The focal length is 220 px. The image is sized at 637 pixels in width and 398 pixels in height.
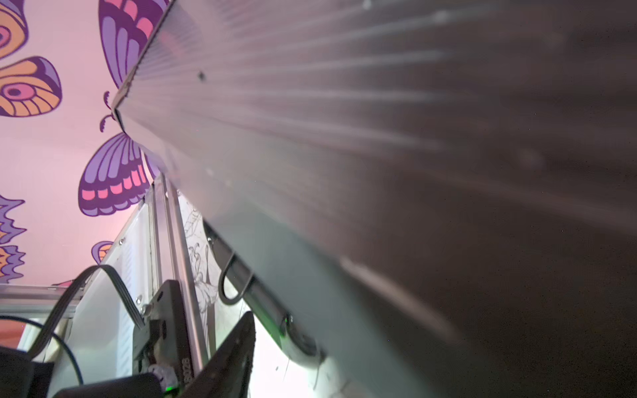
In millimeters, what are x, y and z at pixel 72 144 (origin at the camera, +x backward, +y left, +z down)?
(-305, 329, -65)

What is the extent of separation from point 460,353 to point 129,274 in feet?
1.280

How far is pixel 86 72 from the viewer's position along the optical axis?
0.275 m

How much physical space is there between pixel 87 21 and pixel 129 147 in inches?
5.80

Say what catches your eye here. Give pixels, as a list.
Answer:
- ribbed case (379,137)

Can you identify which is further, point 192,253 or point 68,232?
point 68,232

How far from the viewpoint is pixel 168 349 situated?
0.239 ft

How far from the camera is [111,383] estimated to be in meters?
0.147

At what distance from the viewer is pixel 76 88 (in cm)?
27.8

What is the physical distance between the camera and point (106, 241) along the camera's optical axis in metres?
0.400

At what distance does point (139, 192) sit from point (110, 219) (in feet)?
0.213

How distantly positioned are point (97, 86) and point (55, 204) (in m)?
0.183

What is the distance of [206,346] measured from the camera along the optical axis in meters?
0.177

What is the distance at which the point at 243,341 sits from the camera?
0.079 meters

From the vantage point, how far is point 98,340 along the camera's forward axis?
0.956 feet

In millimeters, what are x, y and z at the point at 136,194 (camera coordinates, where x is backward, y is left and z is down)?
(-384, 302, -1)

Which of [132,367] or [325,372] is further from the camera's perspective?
[132,367]

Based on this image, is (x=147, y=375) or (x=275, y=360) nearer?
(x=147, y=375)
